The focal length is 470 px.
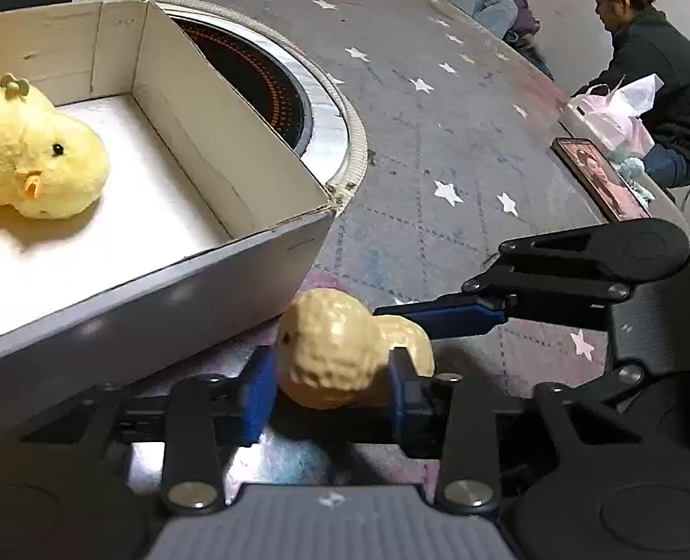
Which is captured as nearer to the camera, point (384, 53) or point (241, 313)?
point (241, 313)

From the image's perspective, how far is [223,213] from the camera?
0.723 feet

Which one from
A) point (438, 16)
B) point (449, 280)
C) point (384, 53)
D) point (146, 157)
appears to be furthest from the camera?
point (438, 16)

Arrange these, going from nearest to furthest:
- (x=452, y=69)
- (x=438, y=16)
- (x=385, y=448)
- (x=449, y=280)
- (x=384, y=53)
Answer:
(x=385, y=448) → (x=449, y=280) → (x=384, y=53) → (x=452, y=69) → (x=438, y=16)

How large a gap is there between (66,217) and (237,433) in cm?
13.5

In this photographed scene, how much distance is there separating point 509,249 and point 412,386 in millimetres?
106

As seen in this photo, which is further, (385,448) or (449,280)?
(449,280)

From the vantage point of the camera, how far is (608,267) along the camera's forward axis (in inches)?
6.37

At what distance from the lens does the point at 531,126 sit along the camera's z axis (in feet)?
1.53

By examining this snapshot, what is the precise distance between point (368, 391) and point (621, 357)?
86mm

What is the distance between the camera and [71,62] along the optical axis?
21.1 centimetres

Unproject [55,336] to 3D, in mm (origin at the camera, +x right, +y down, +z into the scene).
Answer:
(-72, 15, 101)

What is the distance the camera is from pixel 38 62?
0.20 metres

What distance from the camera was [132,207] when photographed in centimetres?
20.9

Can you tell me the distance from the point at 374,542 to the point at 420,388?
0.212 ft

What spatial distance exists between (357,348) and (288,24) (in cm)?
35.9

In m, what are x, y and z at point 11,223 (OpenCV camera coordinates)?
(-0.151, -0.023, 0.174)

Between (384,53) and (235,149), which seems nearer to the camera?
(235,149)

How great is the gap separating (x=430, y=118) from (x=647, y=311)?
28.1cm

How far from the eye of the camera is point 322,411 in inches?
7.49

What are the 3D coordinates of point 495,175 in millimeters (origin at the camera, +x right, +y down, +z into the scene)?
(123, -83, 363)

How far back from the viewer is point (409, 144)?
338mm

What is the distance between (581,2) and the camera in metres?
1.60
